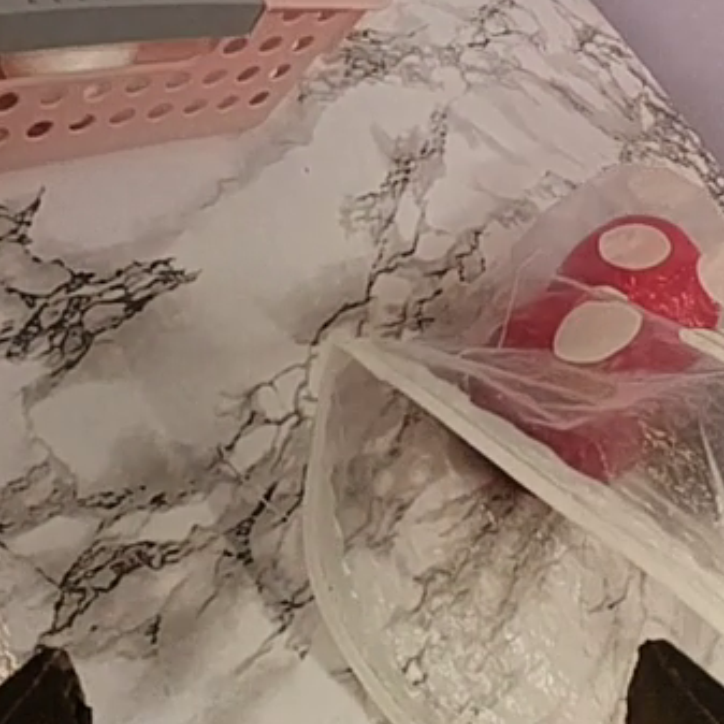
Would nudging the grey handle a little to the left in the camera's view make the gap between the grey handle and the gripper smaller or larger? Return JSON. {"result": "larger"}
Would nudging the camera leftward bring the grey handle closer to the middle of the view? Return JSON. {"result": "yes"}
